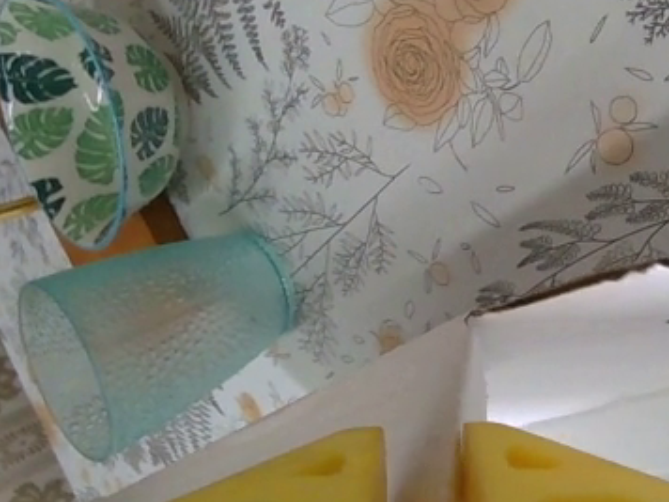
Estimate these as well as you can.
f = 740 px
Would pulling the leaf-patterned bowl at <91, 117> to the right bring it closer to the centre of the photo?
[A] no [B] yes
[B]
To make more packing room between the gripper and the teal cup, which direction should the teal cup be pushed, as seen from the camera, right or left?
[A] left [B] right
[A]
If the gripper moved sideways into the teal cup, which side of the gripper, right or left, would trail behind the contact, as the camera sees it?
[A] right [B] left
[A]
